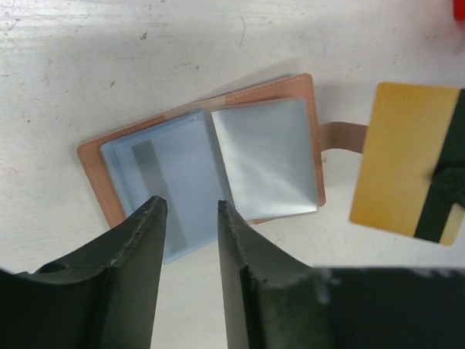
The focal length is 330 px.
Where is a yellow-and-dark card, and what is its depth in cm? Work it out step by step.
Position in the image: (433, 125)
Endpoints: (408, 236), (445, 87)
Size in the image = √((445 − 408)² + (236 − 87)²) = 154 px
Real size ≈ 8.0 cm
Depth = focal length × real size ÷ size in the image = 330 × 8.0 ÷ 154 = 17.1 cm
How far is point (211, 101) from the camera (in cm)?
22.5
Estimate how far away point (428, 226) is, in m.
0.18
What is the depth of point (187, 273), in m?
0.27
